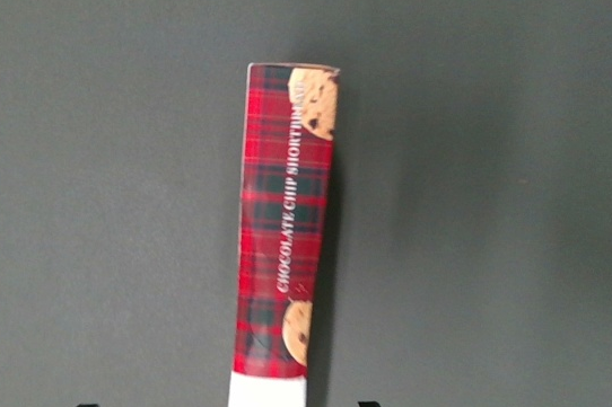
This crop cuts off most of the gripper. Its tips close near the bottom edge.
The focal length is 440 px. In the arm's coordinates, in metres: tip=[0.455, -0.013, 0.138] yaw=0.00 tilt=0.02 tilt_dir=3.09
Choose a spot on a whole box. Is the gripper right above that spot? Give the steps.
Whole box: at (282, 247)
Where the gripper would land: (233, 356)
Gap right in the picture ≈ 0.023 m
Gap up in the picture ≈ 0.054 m
Picture right, in the arm's axes = (cos(yaw), sin(yaw)) = (cos(0.00), sin(0.00)) = (1.000, 0.000)
Picture up, in the arm's axes = (-sin(yaw), cos(yaw)) = (0.000, 1.000)
Move = gap right * picture right + gap up * picture up = 0.023 * (1.000, 0.000) + 0.054 * (0.000, 1.000) = (0.023, 0.054) m
Target = tip + move = (0.455, -0.013) + (0.023, 0.054) = (0.478, 0.041) m
Distance to move = sqrt(0.023^2 + 0.054^2) = 0.059 m
Lined up (within 0.02 m)? 0.059 >= 0.02, so no
